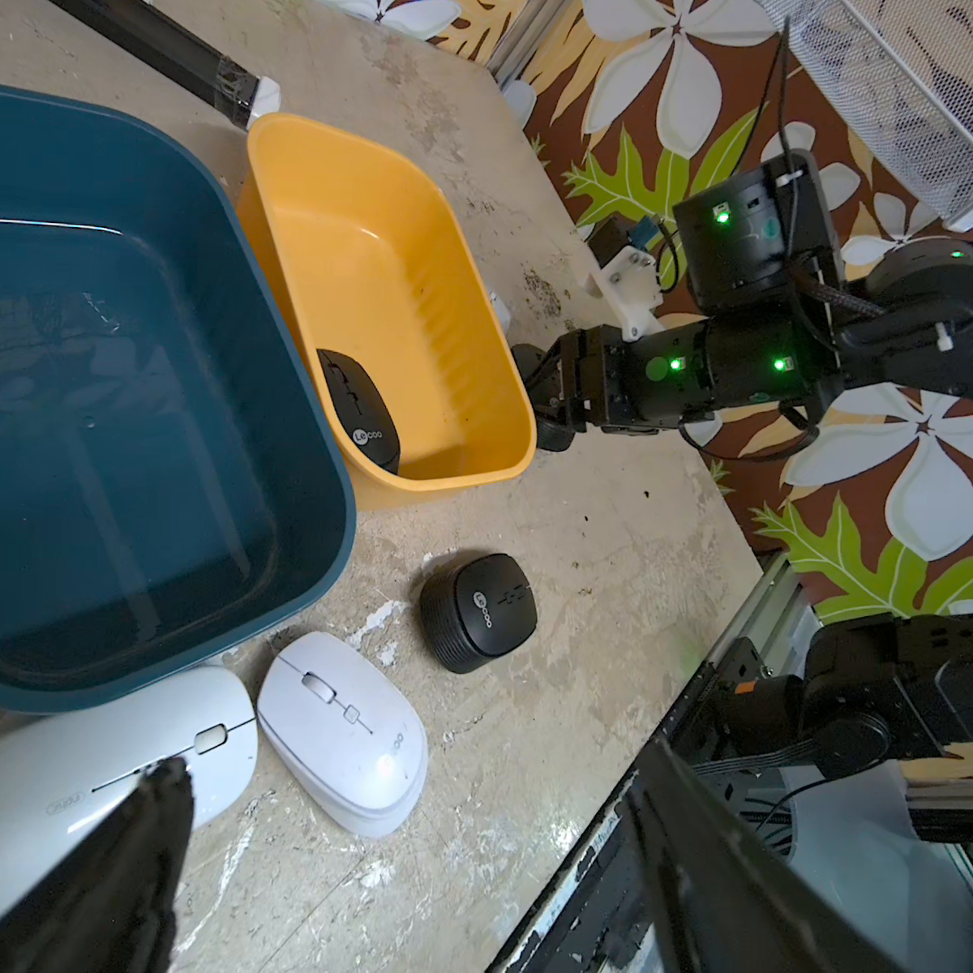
Prompt: Which side should I shove the dark blue plastic tub located at [93, 474] from, left or right, so it slides out of the frame across the closer side edge?
Response: right

Prompt: If the dark blue plastic tub located at [93, 474] were knocked straight sideways toward the closer of the photo's left and right edges, which edge would it head for, left or right?
Response: left

